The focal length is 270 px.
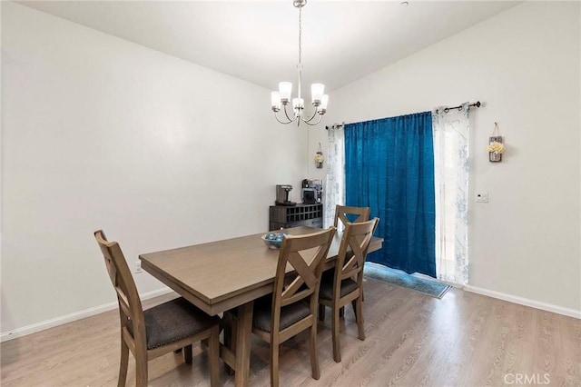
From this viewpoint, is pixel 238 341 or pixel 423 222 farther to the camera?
pixel 423 222

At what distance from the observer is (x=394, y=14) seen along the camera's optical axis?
264cm

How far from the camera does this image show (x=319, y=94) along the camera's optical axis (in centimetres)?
218

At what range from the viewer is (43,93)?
225 cm

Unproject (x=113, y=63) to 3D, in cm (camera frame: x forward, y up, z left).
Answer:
(260, 128, 173)

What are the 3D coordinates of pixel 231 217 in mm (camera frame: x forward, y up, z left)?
(3652, -330, 804)

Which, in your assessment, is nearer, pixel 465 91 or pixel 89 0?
pixel 89 0

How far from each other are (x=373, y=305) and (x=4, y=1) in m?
4.18

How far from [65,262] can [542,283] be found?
460 centimetres

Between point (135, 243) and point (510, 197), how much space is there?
13.2 feet

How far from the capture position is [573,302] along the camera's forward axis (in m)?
2.53

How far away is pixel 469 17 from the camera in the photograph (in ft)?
9.41

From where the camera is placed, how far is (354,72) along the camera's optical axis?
3844 mm

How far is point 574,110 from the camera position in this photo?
2486mm

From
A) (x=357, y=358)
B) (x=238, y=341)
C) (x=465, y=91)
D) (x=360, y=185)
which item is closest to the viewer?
(x=238, y=341)

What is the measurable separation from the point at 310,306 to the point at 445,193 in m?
2.46

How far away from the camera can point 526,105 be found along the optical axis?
8.93ft

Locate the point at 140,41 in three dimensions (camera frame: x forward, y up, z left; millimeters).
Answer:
(2725, 1558, 1539)

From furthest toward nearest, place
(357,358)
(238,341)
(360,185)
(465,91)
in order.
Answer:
(360,185)
(465,91)
(357,358)
(238,341)

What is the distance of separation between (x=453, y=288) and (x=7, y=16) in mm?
5011

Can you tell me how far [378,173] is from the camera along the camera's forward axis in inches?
150

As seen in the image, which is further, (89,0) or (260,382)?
(89,0)

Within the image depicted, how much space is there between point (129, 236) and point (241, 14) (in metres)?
2.45
